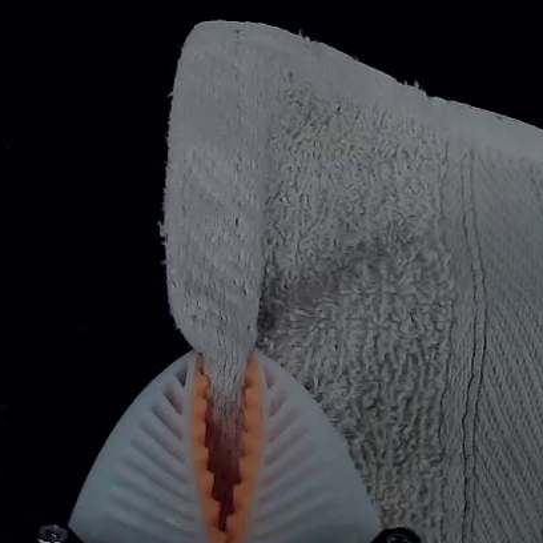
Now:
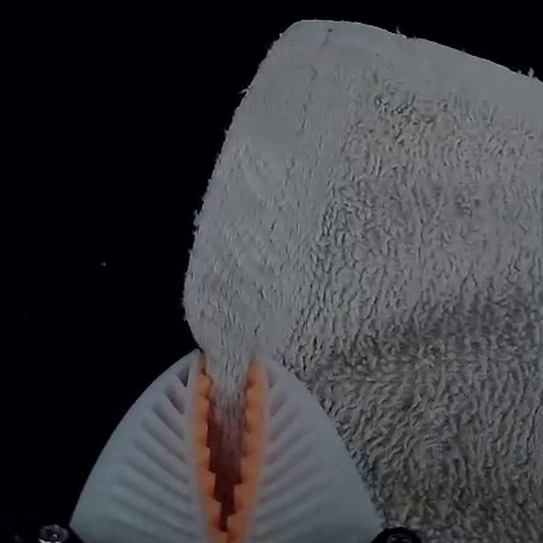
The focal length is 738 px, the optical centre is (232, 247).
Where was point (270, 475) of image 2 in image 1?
moved
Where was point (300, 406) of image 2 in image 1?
moved
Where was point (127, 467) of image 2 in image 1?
moved
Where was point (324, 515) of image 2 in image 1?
moved
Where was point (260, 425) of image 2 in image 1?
moved
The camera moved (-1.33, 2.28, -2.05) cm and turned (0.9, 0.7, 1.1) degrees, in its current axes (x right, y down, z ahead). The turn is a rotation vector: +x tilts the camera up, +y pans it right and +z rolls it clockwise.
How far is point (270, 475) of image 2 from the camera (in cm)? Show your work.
Same point in image 1: it moved, so can't triangulate
Depth: about 11.4 cm
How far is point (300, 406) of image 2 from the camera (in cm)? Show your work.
Same point in image 1: it moved, so can't triangulate
Depth: about 12.6 cm
